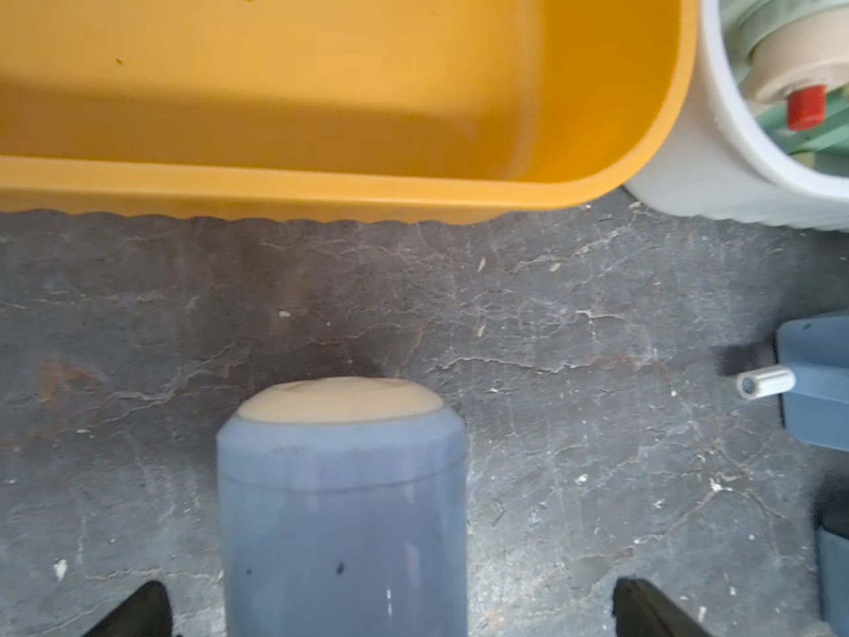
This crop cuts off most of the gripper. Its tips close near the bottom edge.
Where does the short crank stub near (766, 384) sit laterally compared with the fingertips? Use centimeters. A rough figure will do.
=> Just about 16 centimeters to the right.
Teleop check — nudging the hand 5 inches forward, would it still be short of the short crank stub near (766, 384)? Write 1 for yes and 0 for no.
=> 0
